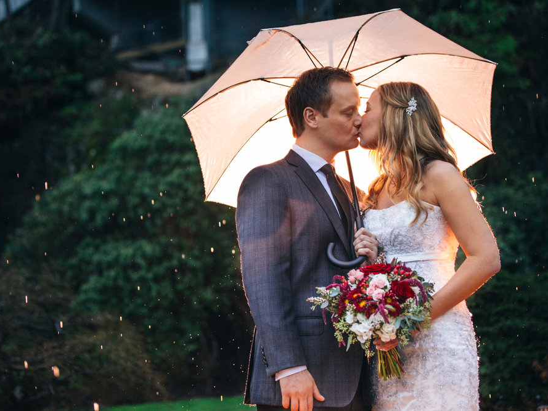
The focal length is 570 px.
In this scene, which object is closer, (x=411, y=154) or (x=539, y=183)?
(x=411, y=154)

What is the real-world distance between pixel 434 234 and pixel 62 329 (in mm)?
5870

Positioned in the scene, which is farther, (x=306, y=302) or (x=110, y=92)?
(x=110, y=92)

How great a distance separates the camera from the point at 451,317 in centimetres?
272

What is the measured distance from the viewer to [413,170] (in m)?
2.82

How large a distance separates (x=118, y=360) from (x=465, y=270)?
17.4ft

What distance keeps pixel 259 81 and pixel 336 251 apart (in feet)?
4.52

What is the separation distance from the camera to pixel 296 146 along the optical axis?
9.51ft

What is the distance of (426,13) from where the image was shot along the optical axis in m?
11.9

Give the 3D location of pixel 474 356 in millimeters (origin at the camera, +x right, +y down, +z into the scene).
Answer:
(958, 720, 2758)

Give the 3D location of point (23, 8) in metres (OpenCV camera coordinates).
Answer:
(-8.77, -6.88, 19.91)

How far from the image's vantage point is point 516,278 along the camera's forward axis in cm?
658

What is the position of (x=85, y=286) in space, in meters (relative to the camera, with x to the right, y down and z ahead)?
(-2.97, 1.28, 9.00)

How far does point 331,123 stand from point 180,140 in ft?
24.7

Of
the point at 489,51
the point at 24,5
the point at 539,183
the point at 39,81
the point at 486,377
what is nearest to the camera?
the point at 486,377

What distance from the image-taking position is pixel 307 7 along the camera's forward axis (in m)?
15.5

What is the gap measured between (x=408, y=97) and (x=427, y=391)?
143 cm

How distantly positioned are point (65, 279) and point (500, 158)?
7.35 metres

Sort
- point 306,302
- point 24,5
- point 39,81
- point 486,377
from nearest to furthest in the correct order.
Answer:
point 306,302 < point 486,377 < point 39,81 < point 24,5

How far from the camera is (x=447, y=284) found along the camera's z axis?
257 cm

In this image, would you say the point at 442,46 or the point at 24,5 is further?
the point at 24,5

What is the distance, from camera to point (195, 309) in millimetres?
9468

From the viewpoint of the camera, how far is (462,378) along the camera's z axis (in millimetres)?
2690
